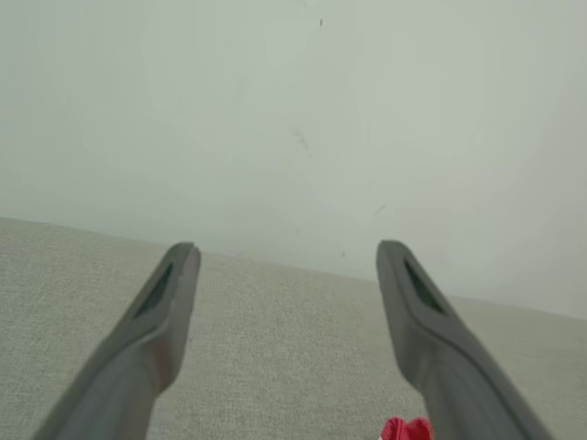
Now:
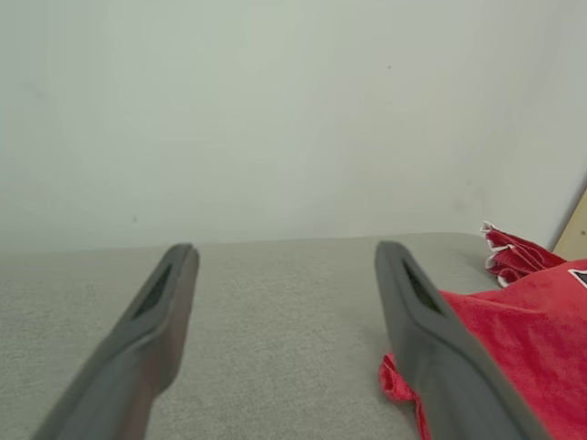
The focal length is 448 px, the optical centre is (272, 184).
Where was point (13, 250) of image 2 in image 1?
[245, 254]
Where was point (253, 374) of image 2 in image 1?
hidden
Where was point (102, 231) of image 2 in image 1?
[316, 254]
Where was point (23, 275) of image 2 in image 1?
[299, 280]
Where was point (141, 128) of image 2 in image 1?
[369, 170]
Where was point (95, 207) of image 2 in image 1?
[315, 231]
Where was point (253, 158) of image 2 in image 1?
[462, 213]
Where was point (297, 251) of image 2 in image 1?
[517, 315]
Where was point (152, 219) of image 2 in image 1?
[359, 251]
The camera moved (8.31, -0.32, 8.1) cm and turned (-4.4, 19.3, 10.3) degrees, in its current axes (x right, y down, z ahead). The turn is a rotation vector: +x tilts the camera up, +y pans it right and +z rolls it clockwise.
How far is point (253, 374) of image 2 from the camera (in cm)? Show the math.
In image 1: hidden, so can't triangulate
Depth ≈ 27.2 cm
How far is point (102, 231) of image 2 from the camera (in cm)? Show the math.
In image 1: (316, 254)
Lens distortion: small
Without the rotation = (316, 254) rotated by (4.4, -19.3, -10.3) degrees = (173, 225)
Disparity in x = 173 - 102 = 71 px
Pixels from centre = 173 - 272 = -99 px
Depth = (focal length * move right - pixels from centre * move ahead) / disparity = (448 * 8.31 - (-99) * 8.1) / 71 = (3722.88 - (-801.9)) / 71 = 4524.78 / 71 = 63.7 cm
